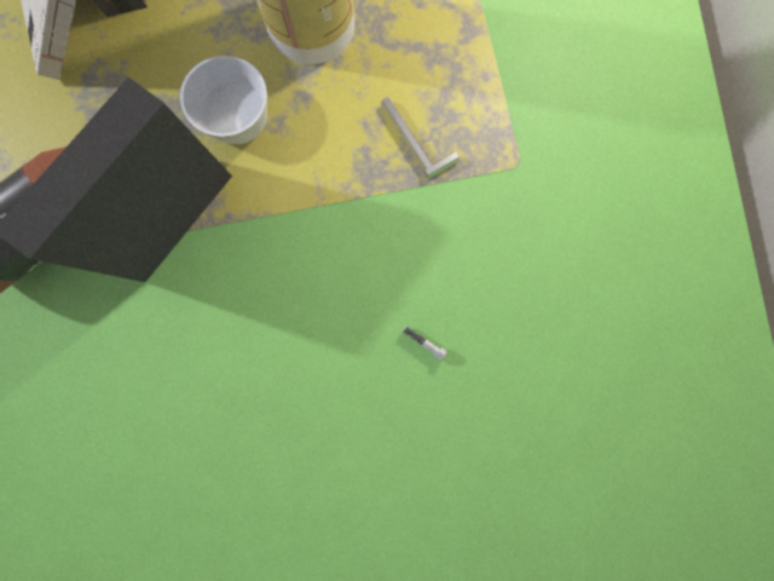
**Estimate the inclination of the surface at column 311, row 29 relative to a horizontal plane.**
around 90°

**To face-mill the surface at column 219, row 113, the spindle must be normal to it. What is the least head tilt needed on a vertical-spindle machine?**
around 0°

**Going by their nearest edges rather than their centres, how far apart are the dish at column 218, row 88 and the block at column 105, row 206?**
around 0.4 inches

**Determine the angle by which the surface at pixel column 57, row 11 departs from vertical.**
around 0°

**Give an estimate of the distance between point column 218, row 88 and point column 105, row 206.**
around 5.3 inches

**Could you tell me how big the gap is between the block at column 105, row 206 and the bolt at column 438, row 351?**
around 6.5 inches

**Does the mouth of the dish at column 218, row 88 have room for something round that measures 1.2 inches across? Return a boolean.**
true

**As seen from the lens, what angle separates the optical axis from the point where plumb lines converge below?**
around 6°

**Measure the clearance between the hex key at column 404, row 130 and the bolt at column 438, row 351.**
around 4.2 inches

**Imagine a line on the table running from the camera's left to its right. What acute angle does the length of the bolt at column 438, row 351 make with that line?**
around 35°

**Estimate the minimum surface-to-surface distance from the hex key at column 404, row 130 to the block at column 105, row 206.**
around 4.8 inches

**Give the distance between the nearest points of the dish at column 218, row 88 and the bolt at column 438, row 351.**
around 6.7 inches

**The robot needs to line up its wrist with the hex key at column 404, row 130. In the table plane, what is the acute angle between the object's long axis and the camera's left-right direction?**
around 59°

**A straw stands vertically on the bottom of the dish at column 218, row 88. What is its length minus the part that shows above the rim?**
around 0.7 inches

